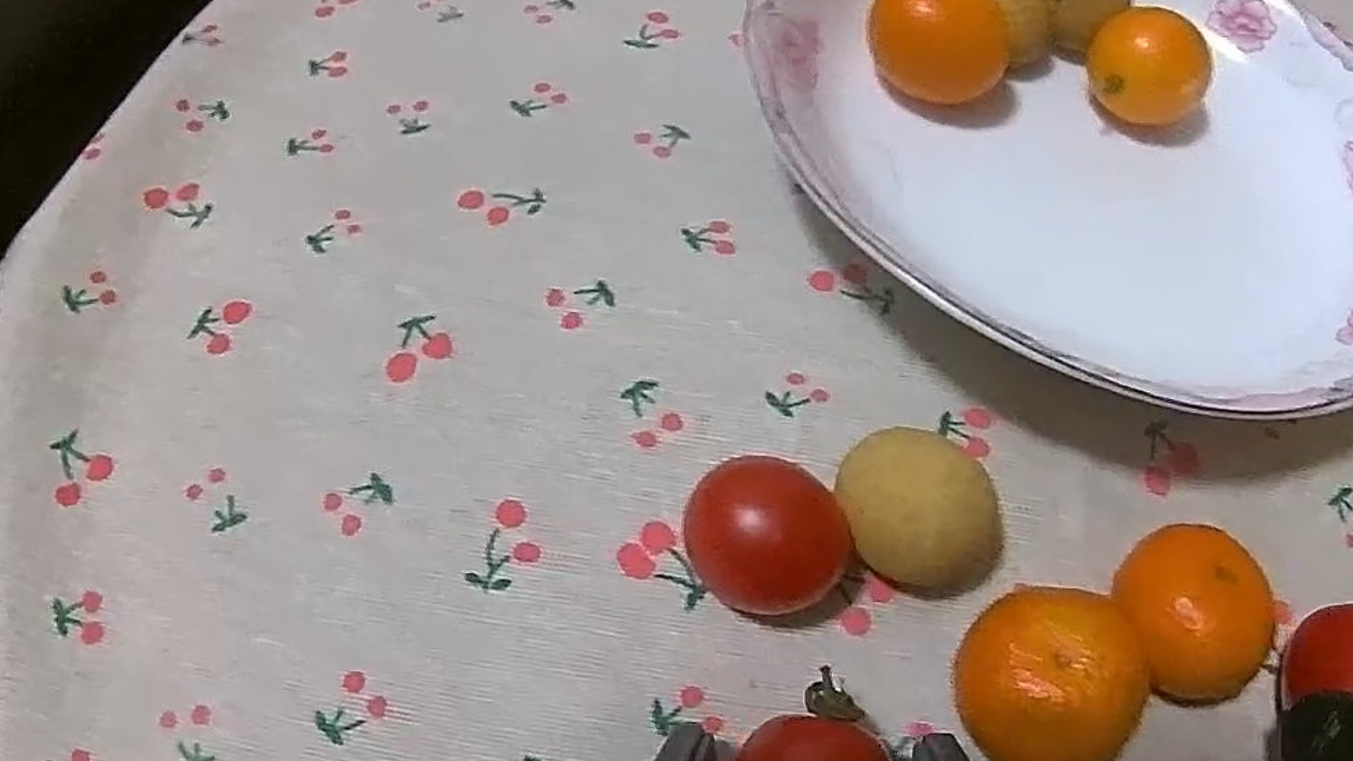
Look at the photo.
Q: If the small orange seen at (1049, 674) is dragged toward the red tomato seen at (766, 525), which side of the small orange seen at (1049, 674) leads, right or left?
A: Left.
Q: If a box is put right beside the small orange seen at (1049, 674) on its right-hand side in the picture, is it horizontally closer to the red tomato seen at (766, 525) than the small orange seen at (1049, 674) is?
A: No.
